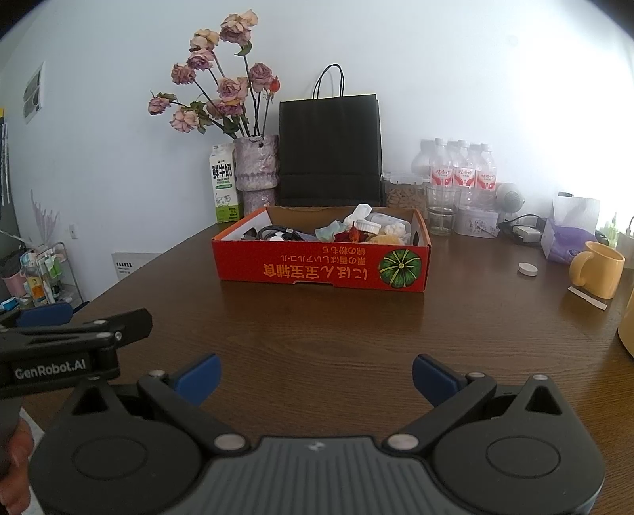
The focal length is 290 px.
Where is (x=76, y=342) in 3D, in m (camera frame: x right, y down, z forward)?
(-0.108, 0.025, 0.097)

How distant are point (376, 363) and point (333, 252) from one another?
0.174 metres

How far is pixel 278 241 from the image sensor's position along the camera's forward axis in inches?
16.25

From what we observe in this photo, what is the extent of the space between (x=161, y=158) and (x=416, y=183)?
88.4 cm

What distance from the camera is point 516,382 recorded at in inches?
9.27

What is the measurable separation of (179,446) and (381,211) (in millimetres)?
585

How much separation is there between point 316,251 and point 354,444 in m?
0.363

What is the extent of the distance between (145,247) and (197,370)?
1.245 meters

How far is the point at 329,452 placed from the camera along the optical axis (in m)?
0.052

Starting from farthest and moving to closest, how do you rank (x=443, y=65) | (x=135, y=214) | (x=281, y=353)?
(x=135, y=214) → (x=443, y=65) → (x=281, y=353)

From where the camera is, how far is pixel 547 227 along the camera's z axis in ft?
1.674

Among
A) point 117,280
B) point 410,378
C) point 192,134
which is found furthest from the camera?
point 117,280

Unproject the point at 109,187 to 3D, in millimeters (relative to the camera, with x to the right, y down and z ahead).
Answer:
(-932, -441, 1025)

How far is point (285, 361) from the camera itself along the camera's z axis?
0.296 meters

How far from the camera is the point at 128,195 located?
101.6cm

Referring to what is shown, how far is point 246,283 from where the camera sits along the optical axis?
45.8 centimetres

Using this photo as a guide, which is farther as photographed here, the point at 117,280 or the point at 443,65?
the point at 117,280

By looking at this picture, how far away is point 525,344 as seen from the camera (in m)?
0.282

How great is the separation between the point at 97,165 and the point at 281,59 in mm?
976

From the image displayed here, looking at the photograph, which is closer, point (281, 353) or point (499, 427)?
point (499, 427)

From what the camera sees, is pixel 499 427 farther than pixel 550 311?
No

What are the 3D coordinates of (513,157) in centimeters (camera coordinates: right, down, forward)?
(53.6, -35.1, 62.0)

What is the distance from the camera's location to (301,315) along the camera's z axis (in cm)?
37.1
